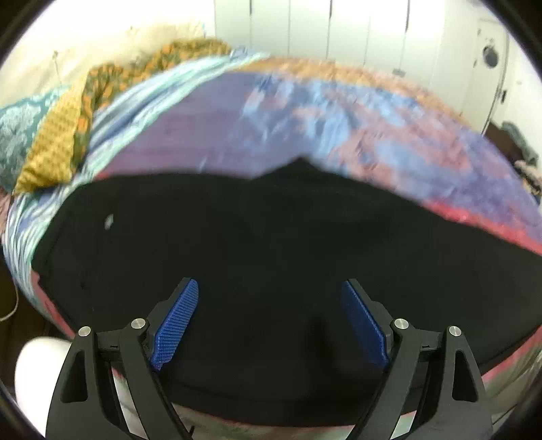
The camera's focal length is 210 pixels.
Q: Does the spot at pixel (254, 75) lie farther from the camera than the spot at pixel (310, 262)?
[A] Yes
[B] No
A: [A] Yes
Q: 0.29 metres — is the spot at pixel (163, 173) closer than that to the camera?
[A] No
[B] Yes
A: [B] Yes
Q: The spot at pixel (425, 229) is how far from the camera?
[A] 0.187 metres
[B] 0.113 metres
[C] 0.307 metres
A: [A] 0.187 metres
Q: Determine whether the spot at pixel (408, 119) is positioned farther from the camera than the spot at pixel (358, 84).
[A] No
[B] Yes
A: [A] No
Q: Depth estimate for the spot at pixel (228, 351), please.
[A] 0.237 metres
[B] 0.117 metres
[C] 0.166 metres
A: [B] 0.117 metres
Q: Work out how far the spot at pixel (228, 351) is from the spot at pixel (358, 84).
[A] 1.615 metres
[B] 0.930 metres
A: [B] 0.930 metres
